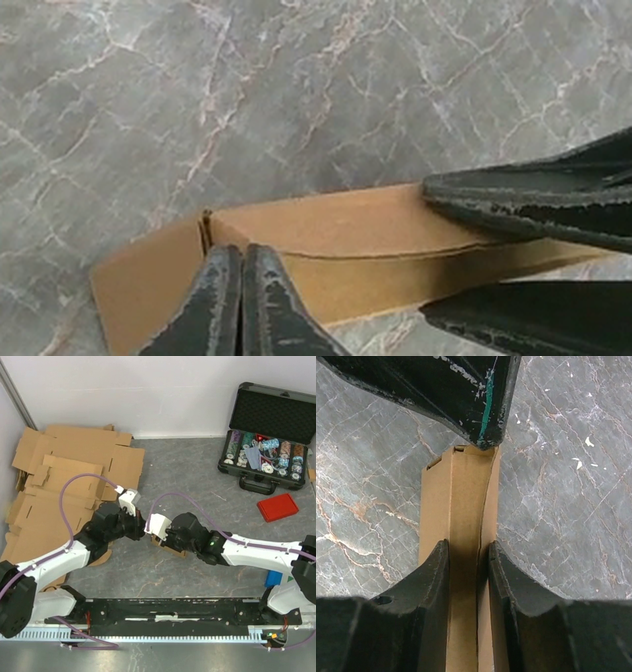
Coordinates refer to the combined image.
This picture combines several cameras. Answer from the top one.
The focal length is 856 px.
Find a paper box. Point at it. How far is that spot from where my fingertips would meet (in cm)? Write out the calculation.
Where the fingertips would meet: at (241, 267), depth ≈ 14.9 cm
Paper box: at (350, 247), depth ≈ 16.8 cm
Ahead = object depth - fingertip depth = 16.8 - 14.9 = 1.9 cm
Right of the fingertips ≈ 2.1 cm
Down from the fingertips ≈ -0.1 cm
Total distance = sqrt(ahead^2 + right^2 + down^2) = sqrt(1.9^2 + 2.1^2 + (-0.1)^2) = 2.8 cm
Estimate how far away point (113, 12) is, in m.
0.25
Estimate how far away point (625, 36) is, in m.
0.35
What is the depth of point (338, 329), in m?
0.27
